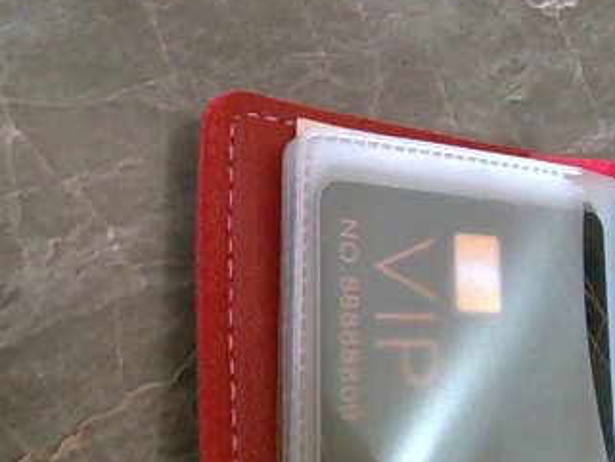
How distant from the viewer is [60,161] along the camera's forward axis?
3.66 inches

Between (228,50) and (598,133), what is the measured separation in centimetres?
7.1

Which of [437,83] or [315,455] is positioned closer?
[315,455]

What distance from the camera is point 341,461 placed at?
0.297 feet

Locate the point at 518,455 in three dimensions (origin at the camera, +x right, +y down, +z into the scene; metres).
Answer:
(0.029, 0.031, 0.103)

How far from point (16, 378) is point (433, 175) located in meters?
0.059

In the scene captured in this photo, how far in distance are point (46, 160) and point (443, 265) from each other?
5.3cm

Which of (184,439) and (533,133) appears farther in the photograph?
(533,133)

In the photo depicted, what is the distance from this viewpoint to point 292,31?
11.1 cm

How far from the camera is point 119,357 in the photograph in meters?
0.092

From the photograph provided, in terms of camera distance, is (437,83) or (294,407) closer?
(294,407)

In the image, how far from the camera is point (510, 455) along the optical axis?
4.05 inches

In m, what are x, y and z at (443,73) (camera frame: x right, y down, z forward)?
(0.022, -0.025, 0.123)

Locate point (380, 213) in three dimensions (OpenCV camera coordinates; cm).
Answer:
(0.9, -0.2, 9.7)

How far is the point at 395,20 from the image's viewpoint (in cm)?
12.0

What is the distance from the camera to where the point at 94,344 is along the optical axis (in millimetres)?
91

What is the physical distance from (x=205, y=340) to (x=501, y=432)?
4.3cm

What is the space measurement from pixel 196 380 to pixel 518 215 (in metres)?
0.051

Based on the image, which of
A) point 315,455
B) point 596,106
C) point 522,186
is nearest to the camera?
point 315,455

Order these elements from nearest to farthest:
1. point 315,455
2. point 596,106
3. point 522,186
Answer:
point 315,455 < point 522,186 < point 596,106

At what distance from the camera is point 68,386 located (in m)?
0.089

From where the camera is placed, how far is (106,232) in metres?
0.094
